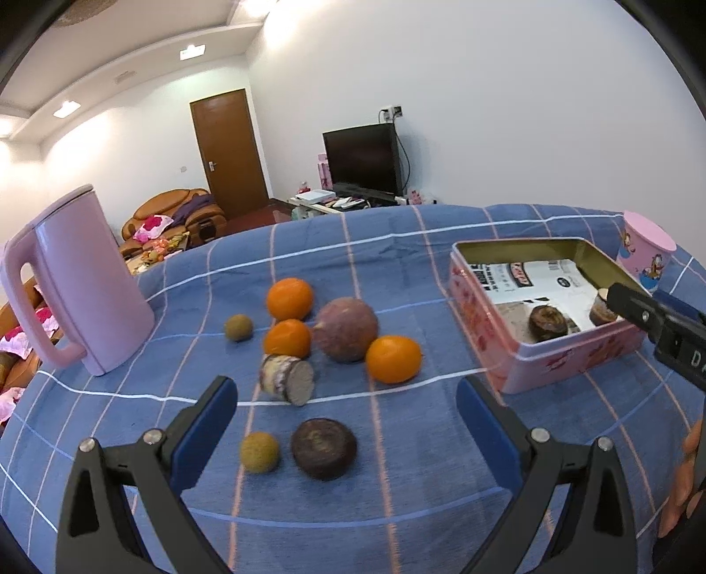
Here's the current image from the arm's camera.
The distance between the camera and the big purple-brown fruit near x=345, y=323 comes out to 0.189 m.
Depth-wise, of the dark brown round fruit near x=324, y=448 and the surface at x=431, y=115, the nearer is the dark brown round fruit near x=324, y=448.
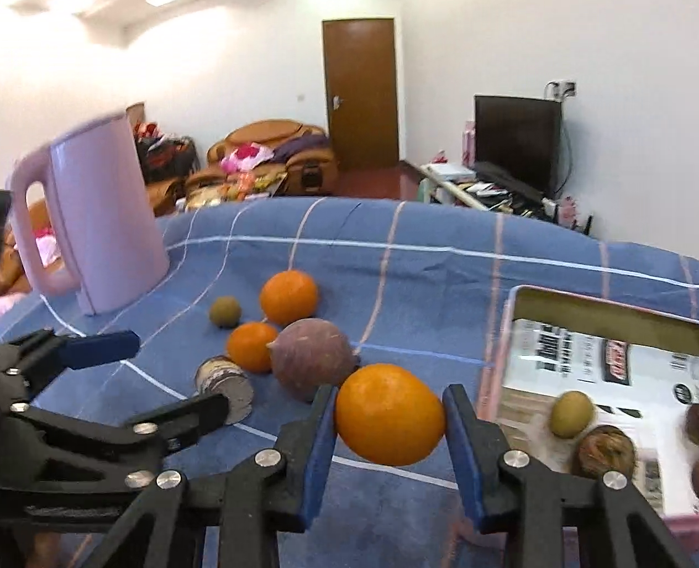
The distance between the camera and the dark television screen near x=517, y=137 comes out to 1.395 m.
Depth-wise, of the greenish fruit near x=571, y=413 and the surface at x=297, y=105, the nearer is the greenish fruit near x=571, y=413.
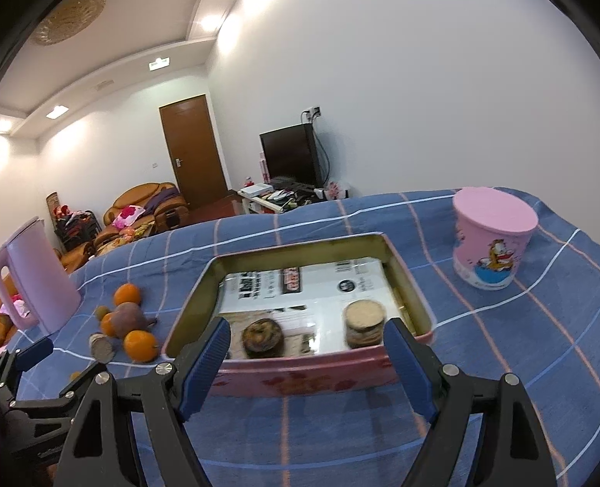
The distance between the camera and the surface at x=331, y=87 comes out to 1.239 m.
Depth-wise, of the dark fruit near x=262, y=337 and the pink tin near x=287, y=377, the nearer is the pink tin.
